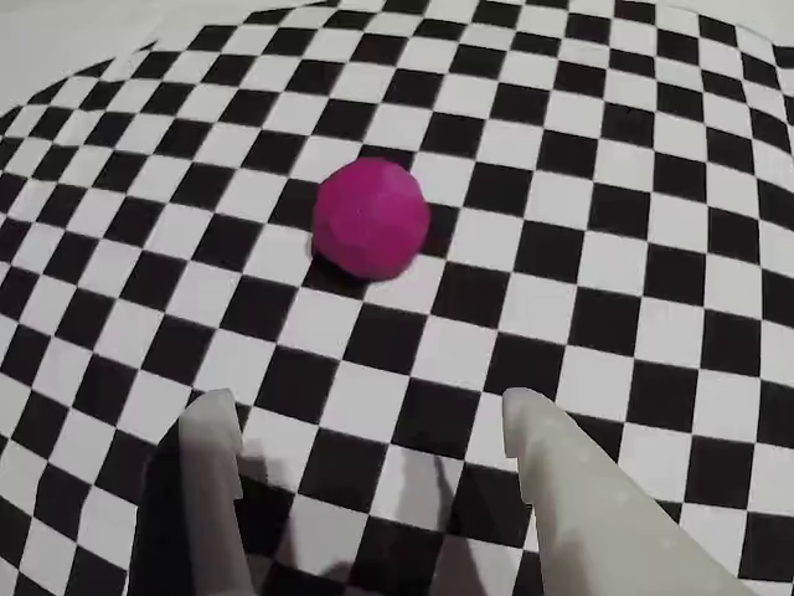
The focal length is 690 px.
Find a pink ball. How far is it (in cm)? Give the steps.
Pixel: (372, 217)
Edge pixels: (343, 271), (397, 163)
Size in pixels = √((397 - 343)² + (271 - 163)²) = 121 px
Physical size ≈ 3.4 cm
Depth = focal length · physical size / size in pixels = 690 · 3.4 / 121 = 19.4 cm
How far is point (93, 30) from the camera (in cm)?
28.6
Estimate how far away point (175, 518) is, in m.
0.08
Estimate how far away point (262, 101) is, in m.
0.25
